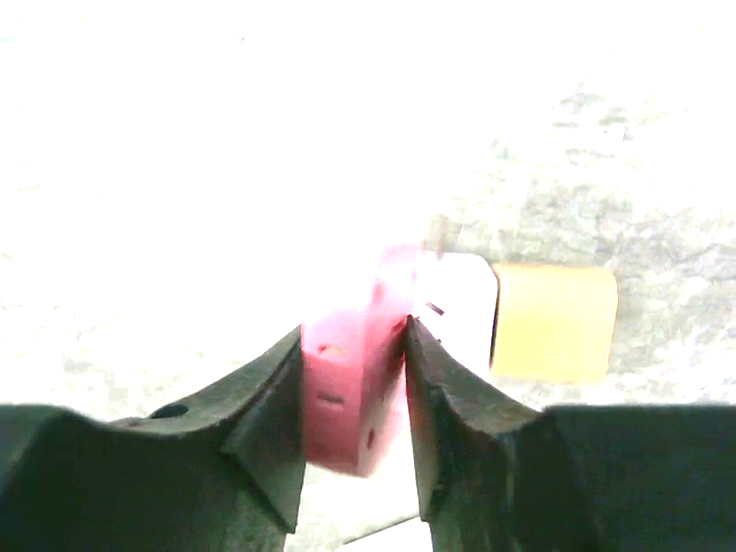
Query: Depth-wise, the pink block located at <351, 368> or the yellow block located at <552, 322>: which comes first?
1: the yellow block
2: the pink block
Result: 2
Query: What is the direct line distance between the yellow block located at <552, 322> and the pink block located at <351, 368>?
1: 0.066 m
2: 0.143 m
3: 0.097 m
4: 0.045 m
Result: 3
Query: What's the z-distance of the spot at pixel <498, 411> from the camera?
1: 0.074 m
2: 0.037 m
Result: 1
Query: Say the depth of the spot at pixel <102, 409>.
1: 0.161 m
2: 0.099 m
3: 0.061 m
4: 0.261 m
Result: 4
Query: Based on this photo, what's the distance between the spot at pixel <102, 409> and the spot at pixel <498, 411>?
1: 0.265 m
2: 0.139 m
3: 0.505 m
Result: 1
